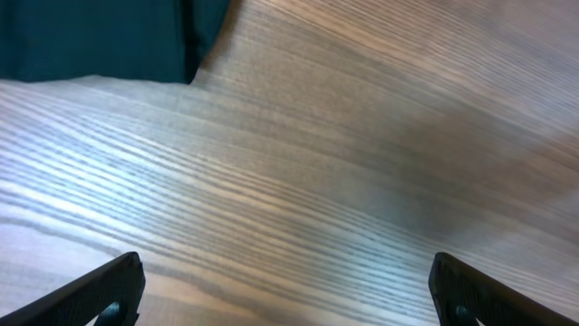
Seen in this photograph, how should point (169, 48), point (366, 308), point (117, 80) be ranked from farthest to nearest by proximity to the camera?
point (366, 308)
point (117, 80)
point (169, 48)

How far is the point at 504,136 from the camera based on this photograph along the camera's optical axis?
256 millimetres

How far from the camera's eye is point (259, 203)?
0.840 ft

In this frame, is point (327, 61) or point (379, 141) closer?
point (327, 61)

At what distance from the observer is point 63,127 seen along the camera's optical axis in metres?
0.22

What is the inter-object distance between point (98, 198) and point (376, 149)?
0.763 ft

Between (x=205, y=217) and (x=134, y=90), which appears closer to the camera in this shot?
(x=134, y=90)

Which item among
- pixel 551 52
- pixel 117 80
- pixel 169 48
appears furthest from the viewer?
pixel 551 52

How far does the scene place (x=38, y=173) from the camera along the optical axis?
0.23m

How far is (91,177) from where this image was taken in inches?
9.21

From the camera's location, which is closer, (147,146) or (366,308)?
(147,146)

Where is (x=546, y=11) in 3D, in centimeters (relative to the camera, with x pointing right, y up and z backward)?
(19.4, 11.5, -22.3)

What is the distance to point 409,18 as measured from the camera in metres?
0.22

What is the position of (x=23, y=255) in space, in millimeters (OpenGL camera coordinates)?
(-228, -80, -252)

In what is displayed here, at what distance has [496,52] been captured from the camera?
0.754 ft

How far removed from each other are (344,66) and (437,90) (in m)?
0.08

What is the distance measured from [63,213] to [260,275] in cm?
17.6

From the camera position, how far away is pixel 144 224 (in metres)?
0.25

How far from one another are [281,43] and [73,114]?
0.16m

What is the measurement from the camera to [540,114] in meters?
0.25

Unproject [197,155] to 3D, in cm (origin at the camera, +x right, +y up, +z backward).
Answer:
(-7.3, 0.6, -23.6)

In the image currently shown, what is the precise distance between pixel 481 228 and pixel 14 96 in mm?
406

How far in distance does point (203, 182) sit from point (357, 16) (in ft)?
0.57
